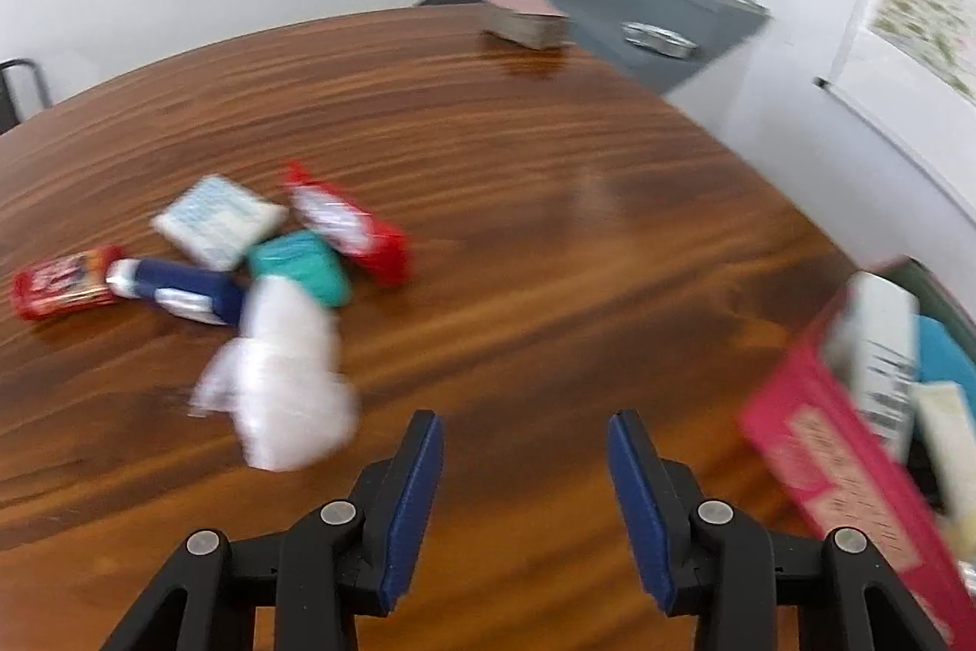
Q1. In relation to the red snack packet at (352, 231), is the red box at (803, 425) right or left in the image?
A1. Right

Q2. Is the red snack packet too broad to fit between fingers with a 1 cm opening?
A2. Yes

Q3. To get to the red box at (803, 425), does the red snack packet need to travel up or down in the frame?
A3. Down

